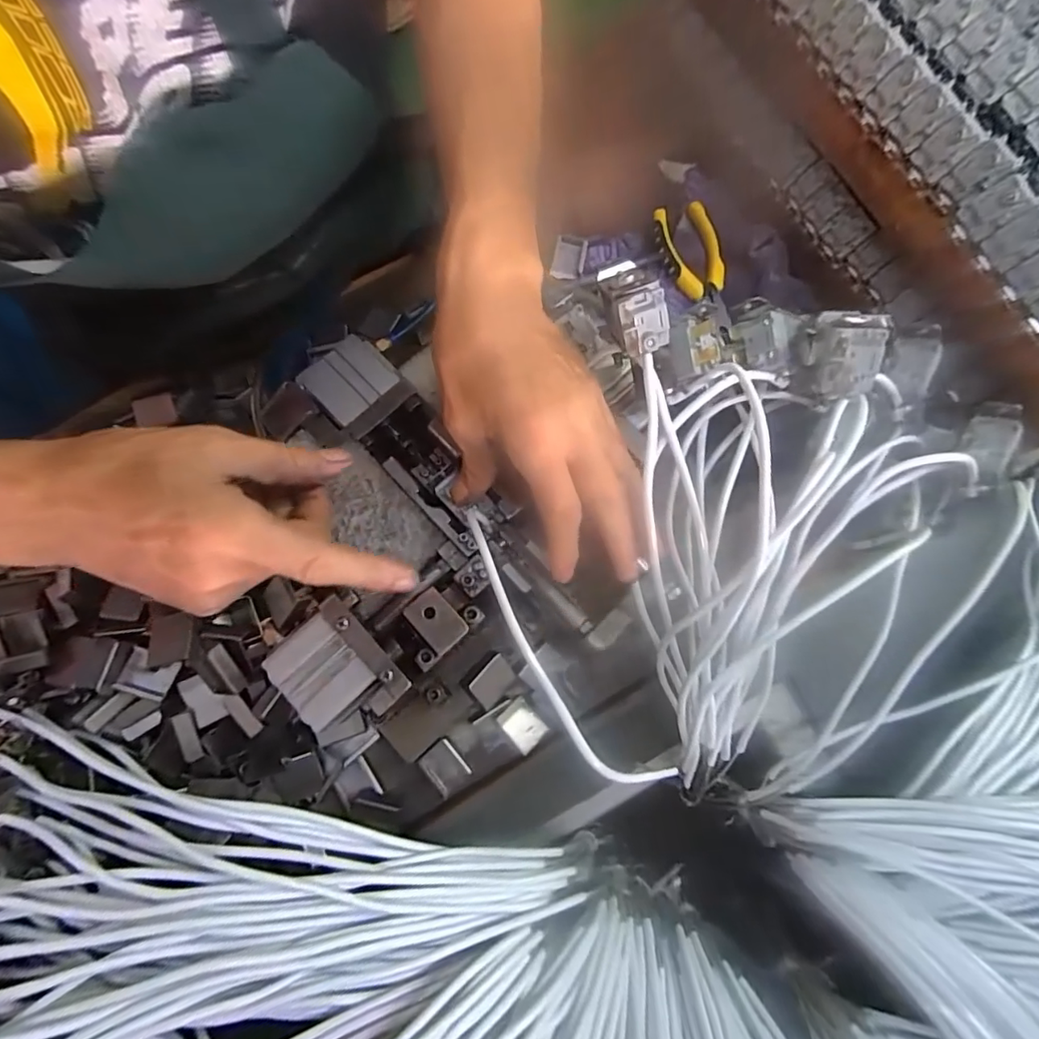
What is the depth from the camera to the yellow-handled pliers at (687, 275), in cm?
43.9
